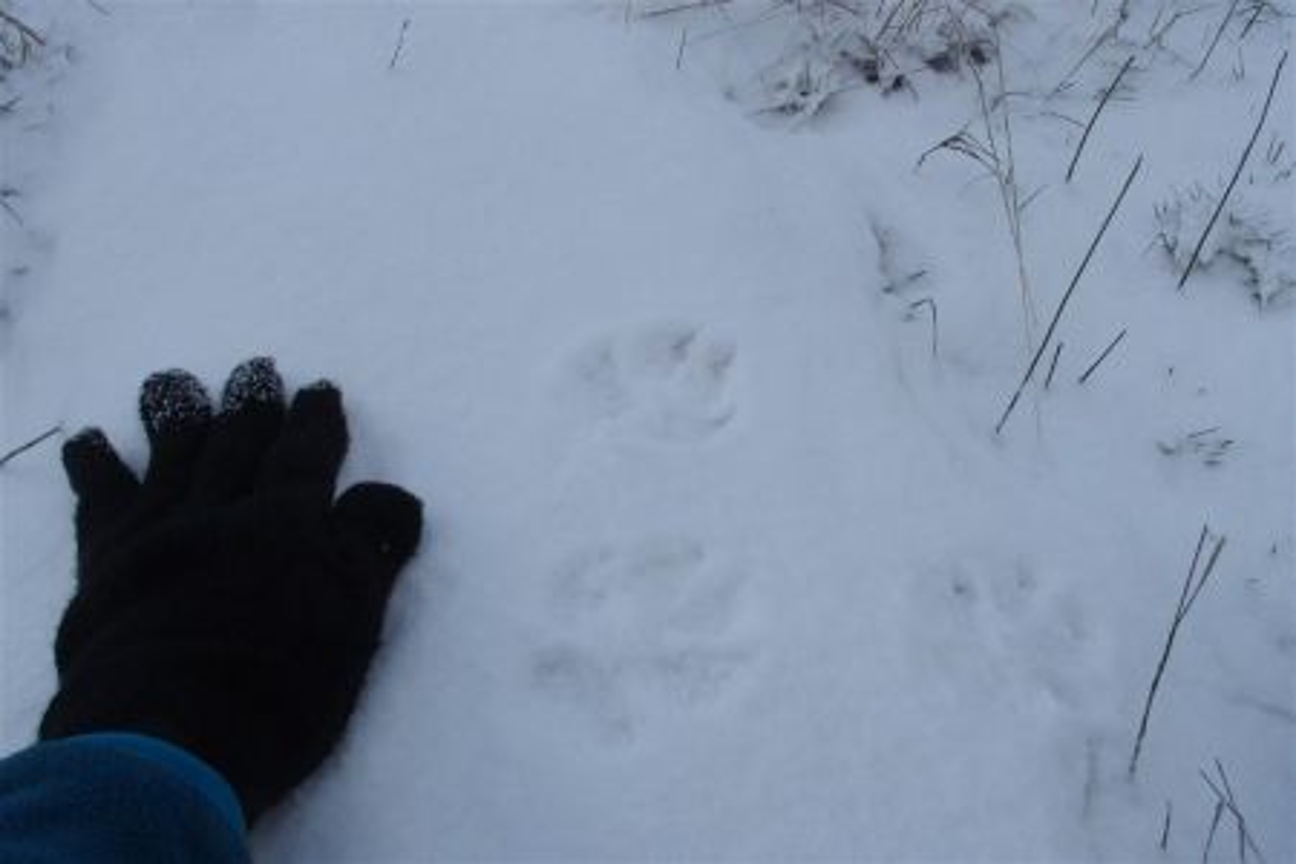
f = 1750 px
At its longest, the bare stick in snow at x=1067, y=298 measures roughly 0.13 meters.
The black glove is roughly 0.12 meters across.
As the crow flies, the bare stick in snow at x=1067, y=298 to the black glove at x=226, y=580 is 0.37 meters.
